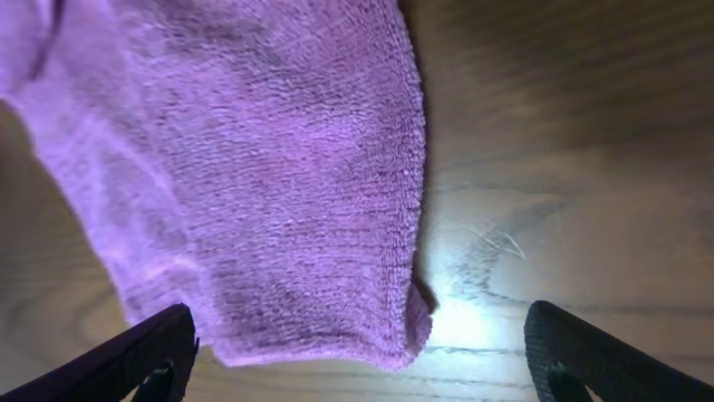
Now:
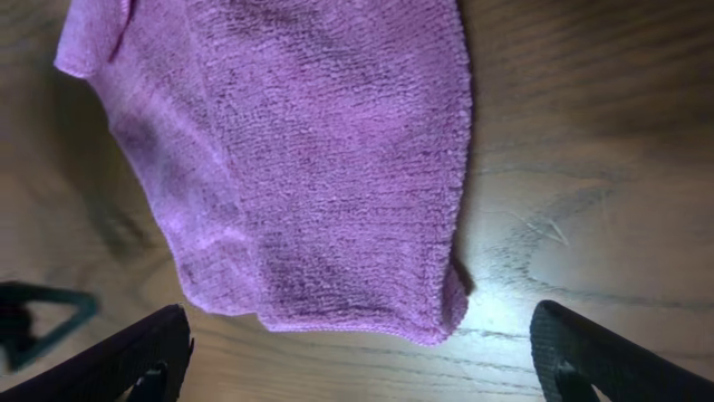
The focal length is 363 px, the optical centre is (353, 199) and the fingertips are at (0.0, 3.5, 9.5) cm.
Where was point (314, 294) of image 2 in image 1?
[274, 323]
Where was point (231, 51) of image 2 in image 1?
[171, 70]
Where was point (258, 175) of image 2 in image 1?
[207, 201]
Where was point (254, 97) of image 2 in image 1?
[200, 118]
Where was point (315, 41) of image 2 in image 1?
[261, 60]
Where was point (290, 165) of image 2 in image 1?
[242, 189]
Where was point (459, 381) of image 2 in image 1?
[427, 399]
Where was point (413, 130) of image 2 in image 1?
[368, 149]
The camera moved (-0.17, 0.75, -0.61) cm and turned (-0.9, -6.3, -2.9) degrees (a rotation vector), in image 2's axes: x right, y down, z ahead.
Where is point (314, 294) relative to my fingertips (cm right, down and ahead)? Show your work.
In image 1: (274, 323)
Lens distortion: small
Corrected for the turn = (274, 323) rotated by (0.9, 6.3, 2.9) degrees = (309, 311)
Shift in y = 311 - 294 = 17 px
Pixels from centre = 311 - 199 = 112 px
Depth = (focal length * move down - pixels from centre * move ahead) / shift = (363 * 0.75 - 112 * (-0.61)) / 17 = (272.25 - (-68.32)) / 17 = 340.57 / 17 = 20.0 cm
Right of the camera = (x - centre x) * depth / focal length = (314 - 353) * 20.0 / 363 = -2.1 cm
Down from the camera = (y - centre y) * depth / focal length = (294 - 199) * 20.0 / 363 = 5.2 cm
Offset = (right, down, depth) - fingertips = (-2.1, 5.2, 20.0) - (0.0, 3.5, 9.5) = (-2.1, 1.7, 10.5) cm
Between the fingers? no
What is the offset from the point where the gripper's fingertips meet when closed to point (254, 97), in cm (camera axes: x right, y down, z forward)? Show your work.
In image 1: (200, 118)
Lens distortion: small
Corrected for the turn = (200, 118) rotated by (0.9, 6.3, 2.9) degrees = (249, 109)
Shift in y = 109 - 97 = 12 px
Pixels from centre = 109 - 199 = -90 px
Depth = (focal length * move down - pixels from centre * move ahead) / shift = (363 * 0.75 - (-90) * (-0.61)) / 12 = (272.25 - 54.9) / 12 = 217.35 / 12 = 18.1 cm
Right of the camera = (x - centre x) * depth / focal length = (254 - 353) * 18.1 / 363 = -4.9 cm
Down from the camera = (y - centre y) * depth / focal length = (97 - 199) * 18.1 / 363 = -5.1 cm
Offset = (right, down, depth) - fingertips = (-4.9, -5.1, 18.1) - (0.0, 3.5, 9.5) = (-4.9, -8.6, 8.6) cm
Between the fingers? no
